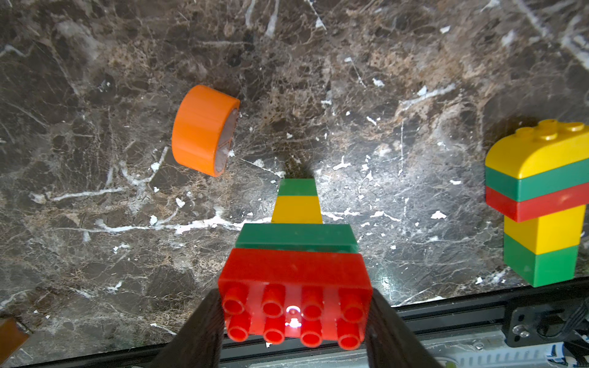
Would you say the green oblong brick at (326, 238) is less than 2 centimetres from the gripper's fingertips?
No.
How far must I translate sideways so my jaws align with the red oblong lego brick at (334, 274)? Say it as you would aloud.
Two centimetres to the right.
